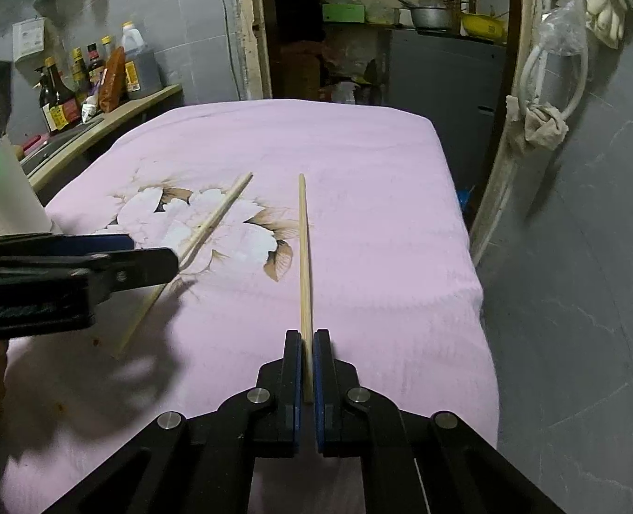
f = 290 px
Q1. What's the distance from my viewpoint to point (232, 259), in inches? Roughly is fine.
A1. 7

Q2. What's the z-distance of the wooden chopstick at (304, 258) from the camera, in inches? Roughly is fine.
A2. 7

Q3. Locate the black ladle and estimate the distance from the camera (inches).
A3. not in view

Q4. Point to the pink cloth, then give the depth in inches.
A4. (369, 176), 10in

